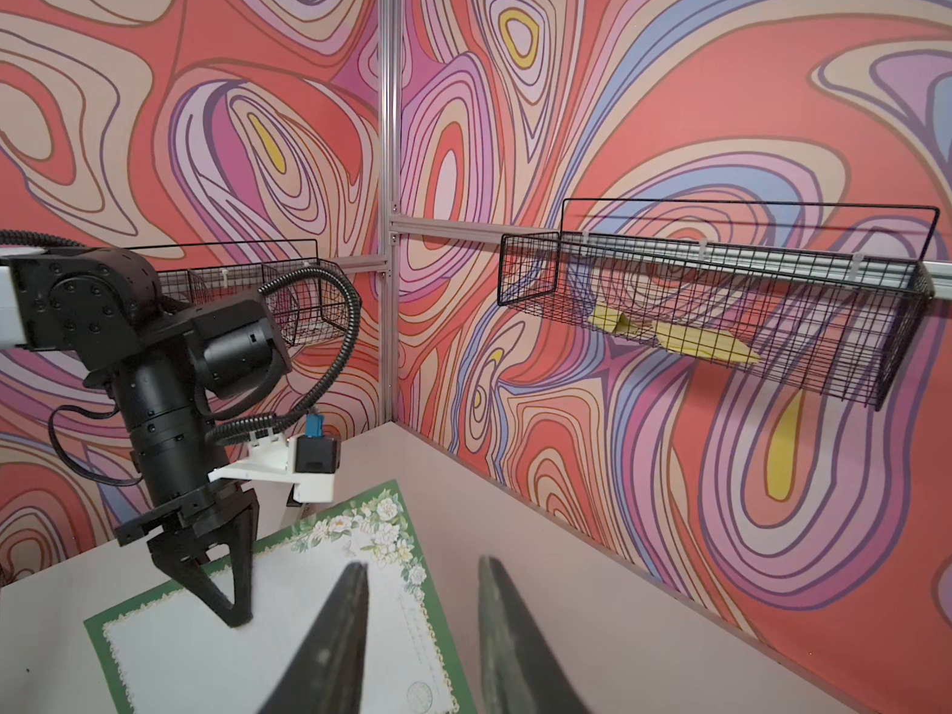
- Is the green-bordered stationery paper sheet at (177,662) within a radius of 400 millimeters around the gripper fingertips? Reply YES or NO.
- YES.
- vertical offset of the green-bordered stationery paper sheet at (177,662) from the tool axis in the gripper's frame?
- 242 millimeters down.
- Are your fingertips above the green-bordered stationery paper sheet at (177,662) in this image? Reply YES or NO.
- YES.
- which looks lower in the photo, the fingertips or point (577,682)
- Point (577,682).
